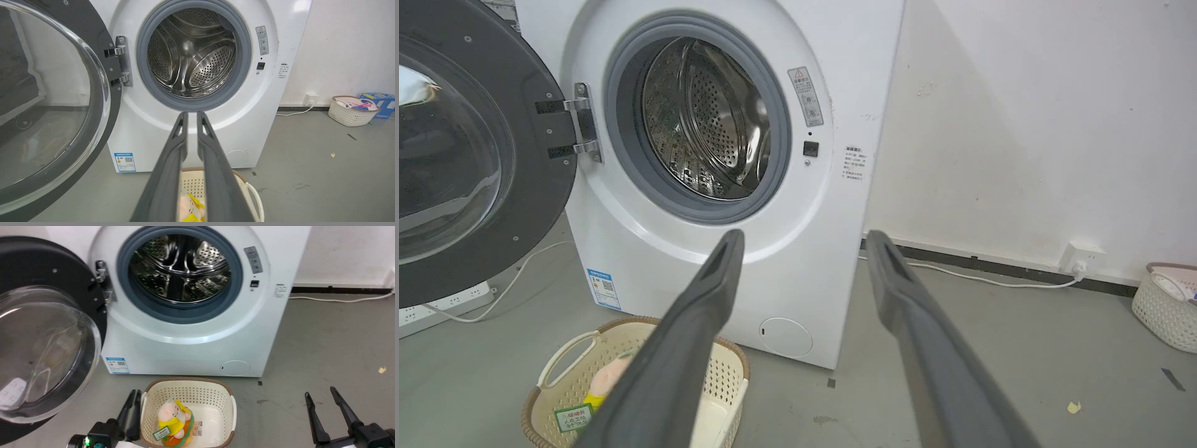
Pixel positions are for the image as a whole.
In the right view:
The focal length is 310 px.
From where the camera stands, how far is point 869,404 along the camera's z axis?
1.978 ft

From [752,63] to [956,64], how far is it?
63.4 cm

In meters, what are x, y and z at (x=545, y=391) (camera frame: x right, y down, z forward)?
(-0.375, 0.255, 0.437)

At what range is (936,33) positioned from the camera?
2.532 feet

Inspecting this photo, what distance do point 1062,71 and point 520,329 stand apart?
1.47 metres

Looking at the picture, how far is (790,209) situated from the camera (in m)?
0.51

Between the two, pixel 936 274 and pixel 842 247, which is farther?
pixel 936 274

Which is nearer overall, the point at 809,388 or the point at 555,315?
the point at 809,388

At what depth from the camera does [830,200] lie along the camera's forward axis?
46.3cm

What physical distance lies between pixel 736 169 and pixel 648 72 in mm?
397

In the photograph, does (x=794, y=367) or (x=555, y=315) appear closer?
(x=794, y=367)

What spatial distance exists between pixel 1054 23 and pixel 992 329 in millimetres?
772

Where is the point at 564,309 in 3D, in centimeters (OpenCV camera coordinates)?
(-59.4, 22.8, 76.4)

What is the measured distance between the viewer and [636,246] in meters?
0.62

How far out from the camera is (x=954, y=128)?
856 mm

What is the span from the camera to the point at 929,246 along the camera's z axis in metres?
1.02

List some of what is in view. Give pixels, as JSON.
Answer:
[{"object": "black ring", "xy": [543, 200]}]

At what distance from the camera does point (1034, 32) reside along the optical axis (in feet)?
2.36
